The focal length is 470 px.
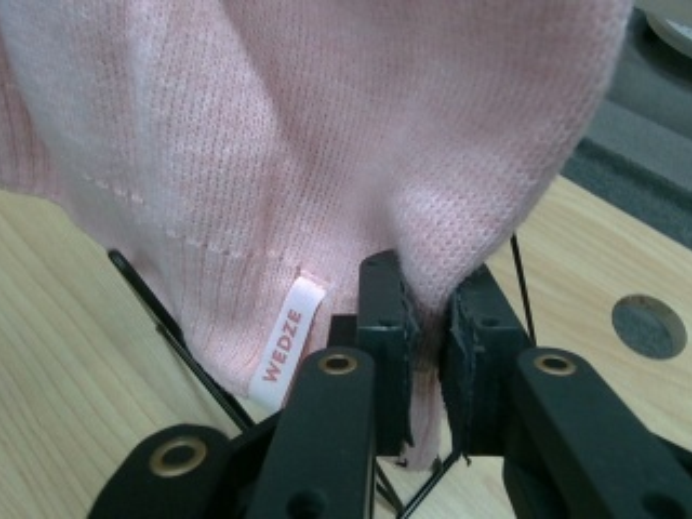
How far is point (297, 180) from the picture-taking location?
0.11 meters

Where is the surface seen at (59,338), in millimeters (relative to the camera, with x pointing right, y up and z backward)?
(-185, -51, -317)

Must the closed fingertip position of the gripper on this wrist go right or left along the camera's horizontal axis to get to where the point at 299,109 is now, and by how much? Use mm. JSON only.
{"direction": "left", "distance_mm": 27}

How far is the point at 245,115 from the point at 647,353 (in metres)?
0.31

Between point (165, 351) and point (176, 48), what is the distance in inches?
9.75

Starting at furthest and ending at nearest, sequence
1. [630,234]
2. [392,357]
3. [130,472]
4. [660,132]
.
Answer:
[660,132] > [630,234] > [392,357] > [130,472]

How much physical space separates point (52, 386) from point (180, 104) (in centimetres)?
26.8

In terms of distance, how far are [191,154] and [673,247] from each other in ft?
1.22

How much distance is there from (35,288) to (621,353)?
400mm

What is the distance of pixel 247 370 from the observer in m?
0.13

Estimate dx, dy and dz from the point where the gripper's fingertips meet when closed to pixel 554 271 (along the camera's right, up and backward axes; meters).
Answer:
(0.136, -0.002, -0.222)

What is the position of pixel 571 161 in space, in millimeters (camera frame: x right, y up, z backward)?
(608, 265, -1219)

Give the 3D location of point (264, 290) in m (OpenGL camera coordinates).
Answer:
(-0.020, -0.008, -0.118)

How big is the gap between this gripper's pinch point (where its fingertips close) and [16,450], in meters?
0.28

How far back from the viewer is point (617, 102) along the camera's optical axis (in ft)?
4.43

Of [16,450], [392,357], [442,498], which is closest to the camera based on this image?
[392,357]

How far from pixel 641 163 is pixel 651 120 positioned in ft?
0.67

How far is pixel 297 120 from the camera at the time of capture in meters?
0.10

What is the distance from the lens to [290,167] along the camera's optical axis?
0.11 meters

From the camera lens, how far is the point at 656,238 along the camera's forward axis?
1.142ft

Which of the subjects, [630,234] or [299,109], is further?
[630,234]

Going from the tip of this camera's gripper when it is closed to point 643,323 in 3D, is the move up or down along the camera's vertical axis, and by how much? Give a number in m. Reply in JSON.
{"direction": "down", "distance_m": 0.038}

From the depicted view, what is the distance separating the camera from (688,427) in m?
0.27

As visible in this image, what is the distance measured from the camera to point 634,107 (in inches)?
52.77

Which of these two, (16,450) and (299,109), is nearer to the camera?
(299,109)

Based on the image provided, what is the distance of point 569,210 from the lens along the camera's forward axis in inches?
14.41

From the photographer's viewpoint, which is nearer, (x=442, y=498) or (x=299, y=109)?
(x=299, y=109)
